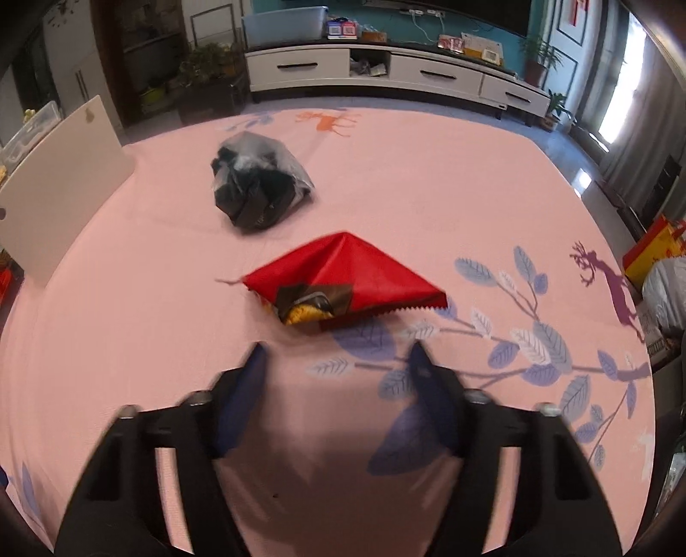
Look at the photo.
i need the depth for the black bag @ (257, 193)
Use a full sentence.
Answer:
The camera is separated from the black bag @ (257, 193) by 14.5 centimeters.
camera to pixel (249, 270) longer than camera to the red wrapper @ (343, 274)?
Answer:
yep
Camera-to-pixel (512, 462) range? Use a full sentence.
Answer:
Pixel (512, 462) appears at a camera distance of 8.8 centimeters.
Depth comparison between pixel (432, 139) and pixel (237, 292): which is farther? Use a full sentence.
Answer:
Of pixel (432, 139) and pixel (237, 292), the one farther from the camera is pixel (432, 139).
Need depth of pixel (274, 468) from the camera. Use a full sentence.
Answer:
From the viewpoint of this photo, pixel (274, 468) is 9.4 centimeters away.
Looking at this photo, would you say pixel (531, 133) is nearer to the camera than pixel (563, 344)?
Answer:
nope
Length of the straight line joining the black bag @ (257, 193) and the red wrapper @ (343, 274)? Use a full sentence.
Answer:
distance from the black bag @ (257, 193) to the red wrapper @ (343, 274) is roughly 8.2 centimeters
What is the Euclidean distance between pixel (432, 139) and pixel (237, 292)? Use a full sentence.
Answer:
The direct distance between pixel (432, 139) and pixel (237, 292) works out to 24.1 centimeters.
